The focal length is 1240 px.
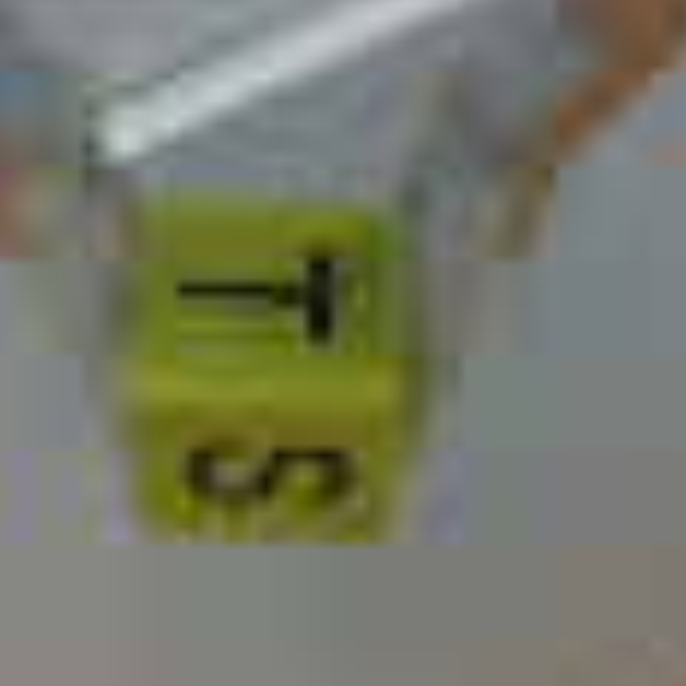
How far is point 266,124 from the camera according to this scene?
226 mm

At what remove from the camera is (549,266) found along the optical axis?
0.26 metres

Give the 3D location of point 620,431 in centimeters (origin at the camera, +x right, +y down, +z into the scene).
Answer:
(6.5, 2.1, 29.4)

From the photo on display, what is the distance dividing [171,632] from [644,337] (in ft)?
0.41

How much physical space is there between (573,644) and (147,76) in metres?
0.19

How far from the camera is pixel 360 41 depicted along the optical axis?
0.23m

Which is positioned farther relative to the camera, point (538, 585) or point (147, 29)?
point (538, 585)

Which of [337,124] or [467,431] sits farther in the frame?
[467,431]

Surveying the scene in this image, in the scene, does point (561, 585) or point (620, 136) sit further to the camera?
point (561, 585)

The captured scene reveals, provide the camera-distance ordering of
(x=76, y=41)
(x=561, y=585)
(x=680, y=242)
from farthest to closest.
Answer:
1. (x=561, y=585)
2. (x=680, y=242)
3. (x=76, y=41)

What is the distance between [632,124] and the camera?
0.25 meters

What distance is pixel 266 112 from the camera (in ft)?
0.73

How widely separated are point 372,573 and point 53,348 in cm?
9.9

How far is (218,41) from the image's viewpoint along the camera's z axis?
23.3 cm

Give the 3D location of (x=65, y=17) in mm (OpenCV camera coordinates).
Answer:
(-51, -59, 228)

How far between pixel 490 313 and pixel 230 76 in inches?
2.94

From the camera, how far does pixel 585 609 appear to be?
32.4cm

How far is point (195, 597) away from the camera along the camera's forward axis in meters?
0.28

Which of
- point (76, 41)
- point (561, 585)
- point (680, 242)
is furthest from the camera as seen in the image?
point (561, 585)

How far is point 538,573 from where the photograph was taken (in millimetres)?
310

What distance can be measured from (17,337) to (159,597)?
0.08 metres

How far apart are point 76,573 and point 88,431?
0.04 metres

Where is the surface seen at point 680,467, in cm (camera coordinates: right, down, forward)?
(8.2, 3.1, 30.8)
